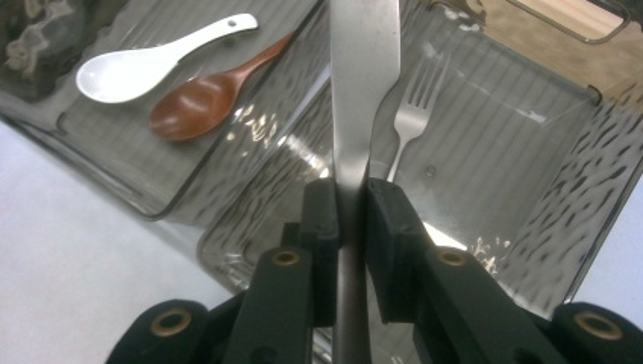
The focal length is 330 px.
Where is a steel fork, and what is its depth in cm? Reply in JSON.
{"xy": [422, 88], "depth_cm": 25.0}
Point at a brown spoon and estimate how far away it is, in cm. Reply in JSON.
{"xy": [193, 109], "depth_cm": 22.5}
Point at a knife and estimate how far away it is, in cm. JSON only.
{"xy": [364, 18], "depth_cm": 8.4}
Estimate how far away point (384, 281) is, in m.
0.075
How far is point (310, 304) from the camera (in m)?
0.059
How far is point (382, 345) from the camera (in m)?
0.215
